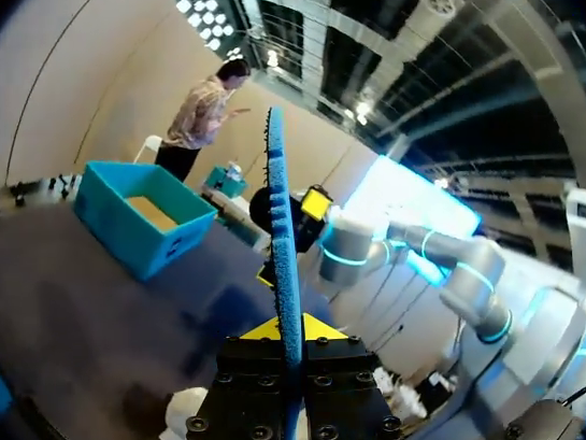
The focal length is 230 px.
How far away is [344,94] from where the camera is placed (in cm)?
565.4

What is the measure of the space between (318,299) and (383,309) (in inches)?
61.55

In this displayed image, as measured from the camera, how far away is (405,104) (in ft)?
15.459

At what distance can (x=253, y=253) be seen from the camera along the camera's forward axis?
104.3 centimetres

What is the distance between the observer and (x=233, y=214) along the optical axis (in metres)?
2.248

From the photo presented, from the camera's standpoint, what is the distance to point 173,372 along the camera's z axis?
0.285 meters

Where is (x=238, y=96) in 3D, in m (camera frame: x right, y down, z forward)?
(-0.668, -1.513, 2.428)

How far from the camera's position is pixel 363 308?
7.410 ft

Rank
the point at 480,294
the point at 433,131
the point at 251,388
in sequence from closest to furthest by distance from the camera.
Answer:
the point at 251,388
the point at 480,294
the point at 433,131

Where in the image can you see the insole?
(283, 244)

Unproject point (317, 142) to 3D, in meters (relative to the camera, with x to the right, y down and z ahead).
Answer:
(0.260, -0.822, 2.306)

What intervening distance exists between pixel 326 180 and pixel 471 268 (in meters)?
1.987

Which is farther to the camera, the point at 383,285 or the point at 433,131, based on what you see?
the point at 433,131

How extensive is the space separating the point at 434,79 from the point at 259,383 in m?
5.459

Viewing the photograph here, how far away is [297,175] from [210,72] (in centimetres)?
168.7

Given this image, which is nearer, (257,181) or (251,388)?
(251,388)

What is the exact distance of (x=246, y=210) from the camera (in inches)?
77.10

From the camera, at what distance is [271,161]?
84 millimetres
